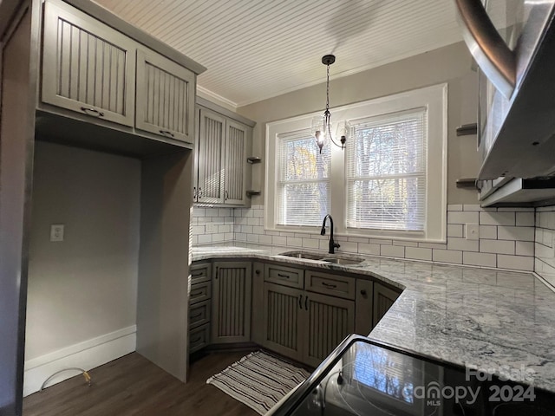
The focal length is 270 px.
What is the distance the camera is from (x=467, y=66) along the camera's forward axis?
2.17 meters

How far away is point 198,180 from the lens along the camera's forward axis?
8.93 feet

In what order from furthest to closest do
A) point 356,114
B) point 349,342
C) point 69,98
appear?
point 356,114 > point 69,98 > point 349,342

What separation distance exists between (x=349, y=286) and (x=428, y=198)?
103cm

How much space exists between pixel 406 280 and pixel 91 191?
243cm

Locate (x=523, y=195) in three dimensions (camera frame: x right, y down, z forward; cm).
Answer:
(103, -5, 115)

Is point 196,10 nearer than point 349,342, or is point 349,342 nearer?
point 349,342

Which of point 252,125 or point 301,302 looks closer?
point 301,302

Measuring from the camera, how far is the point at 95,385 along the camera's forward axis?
77.9 inches

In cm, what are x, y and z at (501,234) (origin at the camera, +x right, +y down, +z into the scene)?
(164, 19, 200)

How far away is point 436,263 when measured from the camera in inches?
87.8

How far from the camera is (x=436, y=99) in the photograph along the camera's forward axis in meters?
2.28

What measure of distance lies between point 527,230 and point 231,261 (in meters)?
2.27

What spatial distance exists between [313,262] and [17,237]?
1815mm

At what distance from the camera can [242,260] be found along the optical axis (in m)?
2.52

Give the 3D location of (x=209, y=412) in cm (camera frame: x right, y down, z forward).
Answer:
(-43, 130, 173)

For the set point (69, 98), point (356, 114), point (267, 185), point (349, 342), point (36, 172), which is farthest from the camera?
point (267, 185)

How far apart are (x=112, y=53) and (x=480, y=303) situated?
91.6 inches

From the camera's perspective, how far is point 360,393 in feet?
2.21

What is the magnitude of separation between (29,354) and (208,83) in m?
2.84

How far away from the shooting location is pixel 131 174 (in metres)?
2.45

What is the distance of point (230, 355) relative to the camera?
2436 mm

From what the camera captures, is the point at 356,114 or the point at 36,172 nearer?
the point at 36,172
